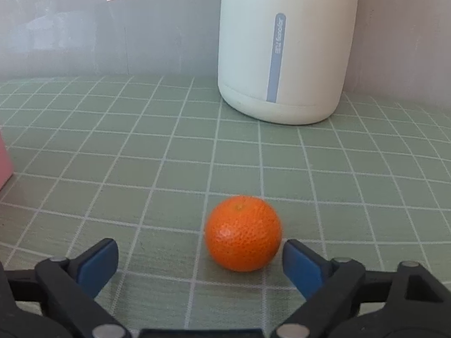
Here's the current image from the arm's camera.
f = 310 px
**Question:** Roughly how far is the small round orange mandarin at (242, 233) from the green checked tablecloth at (377, 178) in the actual scene?
(A) 6.7 centimetres
(B) 9.8 centimetres
(C) 4.6 centimetres
(D) 14.4 centimetres
**Answer:** (D)

**Question:** Would you mind estimating how wide the small round orange mandarin at (242, 233) is?
(A) 2.7 centimetres
(B) 3.9 centimetres
(C) 1.3 centimetres
(D) 1.9 centimetres
**Answer:** (B)

**Question:** Who's farther from the camera here, the small round orange mandarin at (242, 233) or the green checked tablecloth at (377, 178)?
(A) the small round orange mandarin
(B) the green checked tablecloth
**Answer:** (B)

